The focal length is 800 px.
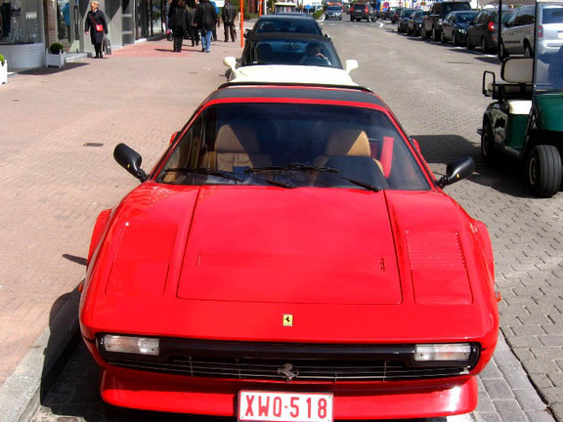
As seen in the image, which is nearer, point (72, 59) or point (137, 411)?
point (137, 411)

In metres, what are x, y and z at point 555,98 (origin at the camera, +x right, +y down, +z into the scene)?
(3.09, -1.27, 9.06)

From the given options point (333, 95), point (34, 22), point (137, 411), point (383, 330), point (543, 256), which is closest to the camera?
point (383, 330)

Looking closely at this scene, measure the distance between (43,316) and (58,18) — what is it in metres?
20.8

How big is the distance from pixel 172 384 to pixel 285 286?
671 mm

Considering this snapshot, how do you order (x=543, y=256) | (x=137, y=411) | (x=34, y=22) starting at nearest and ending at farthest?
(x=137, y=411)
(x=543, y=256)
(x=34, y=22)

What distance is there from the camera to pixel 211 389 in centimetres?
360

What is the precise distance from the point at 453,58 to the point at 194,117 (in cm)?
2635

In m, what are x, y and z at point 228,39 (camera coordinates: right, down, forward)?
(-2.52, -8.12, 38.09)

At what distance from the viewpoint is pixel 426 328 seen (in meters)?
3.47

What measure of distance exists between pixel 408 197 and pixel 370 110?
2.85ft

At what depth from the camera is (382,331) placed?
3.44m

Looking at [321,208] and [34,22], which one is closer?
[321,208]

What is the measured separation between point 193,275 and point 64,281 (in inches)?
96.2

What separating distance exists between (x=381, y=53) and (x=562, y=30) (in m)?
23.0

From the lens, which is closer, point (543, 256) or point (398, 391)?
point (398, 391)

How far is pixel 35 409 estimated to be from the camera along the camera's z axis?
13.8 feet

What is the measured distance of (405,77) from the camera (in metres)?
22.8

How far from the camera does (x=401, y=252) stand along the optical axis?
3.93 metres

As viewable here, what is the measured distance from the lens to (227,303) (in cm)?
356

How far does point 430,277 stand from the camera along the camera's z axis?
3766 mm

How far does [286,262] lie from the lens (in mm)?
3809

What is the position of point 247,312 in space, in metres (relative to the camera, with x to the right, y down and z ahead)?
(-0.15, 0.44, 3.51)
